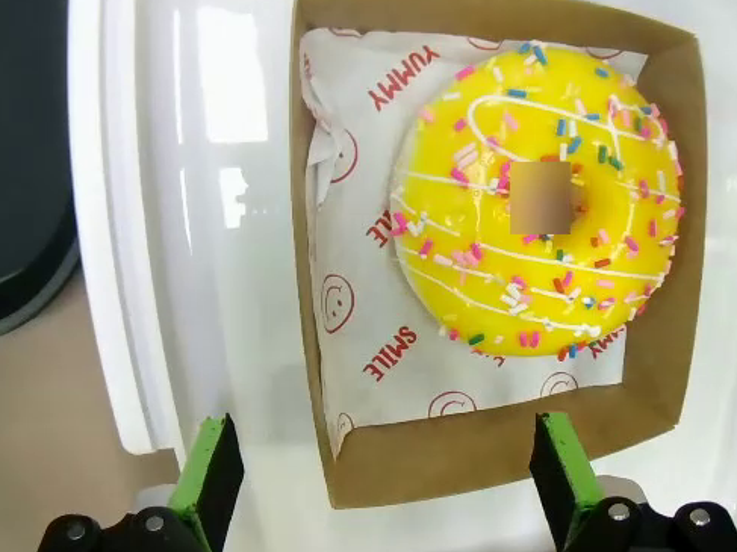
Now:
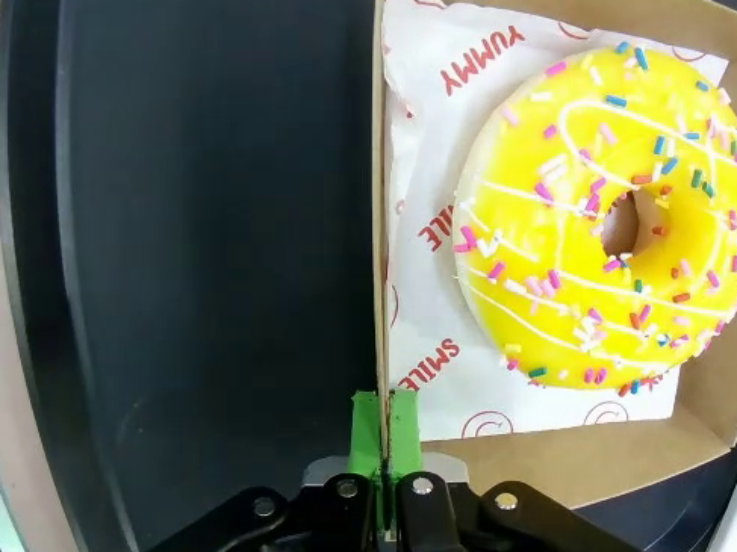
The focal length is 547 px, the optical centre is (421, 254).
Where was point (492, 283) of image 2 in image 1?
moved
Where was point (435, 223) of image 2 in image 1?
moved
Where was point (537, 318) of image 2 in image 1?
moved
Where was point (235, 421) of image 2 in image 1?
out of view
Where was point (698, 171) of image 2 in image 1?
moved
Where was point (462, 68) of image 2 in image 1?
moved
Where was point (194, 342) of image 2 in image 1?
out of view
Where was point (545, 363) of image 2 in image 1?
moved
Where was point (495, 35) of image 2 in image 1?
moved
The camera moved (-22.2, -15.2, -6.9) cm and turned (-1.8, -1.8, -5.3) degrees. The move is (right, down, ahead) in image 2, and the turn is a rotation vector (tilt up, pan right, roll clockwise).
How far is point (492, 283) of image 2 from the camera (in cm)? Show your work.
Match in image 1: it moved, so can't triangulate
Depth by eye: about 11.8 cm
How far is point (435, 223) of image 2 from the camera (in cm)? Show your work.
Match in image 1: it moved, so can't triangulate
Depth by eye: about 13.6 cm
